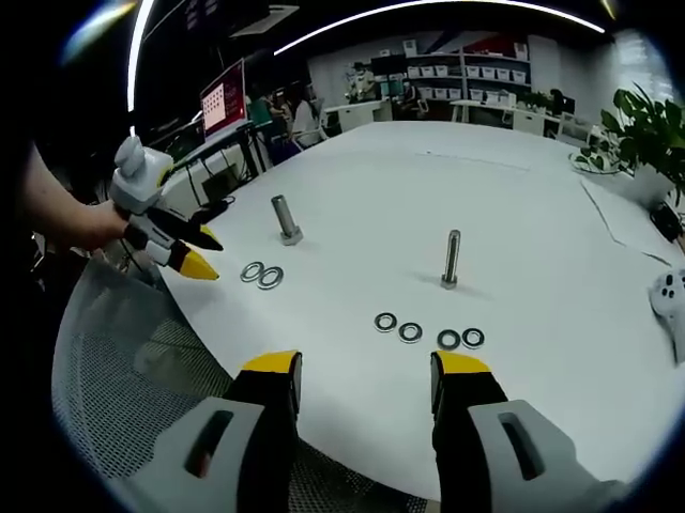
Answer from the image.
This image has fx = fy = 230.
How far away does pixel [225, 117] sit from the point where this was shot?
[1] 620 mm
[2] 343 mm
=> [1] 620 mm
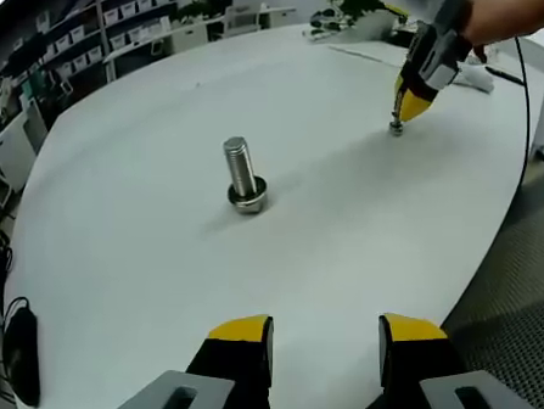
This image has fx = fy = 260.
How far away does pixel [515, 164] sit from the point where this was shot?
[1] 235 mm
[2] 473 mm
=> [1] 235 mm
